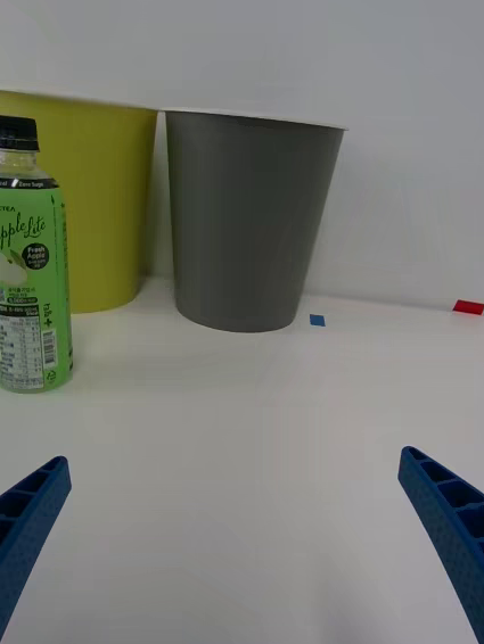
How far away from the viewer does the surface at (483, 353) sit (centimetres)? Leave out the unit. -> 54.5
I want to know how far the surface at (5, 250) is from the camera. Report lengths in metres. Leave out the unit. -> 0.311
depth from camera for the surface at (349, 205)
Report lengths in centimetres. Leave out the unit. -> 62.8
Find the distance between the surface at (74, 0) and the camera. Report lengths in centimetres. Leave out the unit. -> 53.1
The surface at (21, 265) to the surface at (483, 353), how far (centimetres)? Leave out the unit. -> 51.3
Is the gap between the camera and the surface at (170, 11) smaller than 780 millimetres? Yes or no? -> Yes
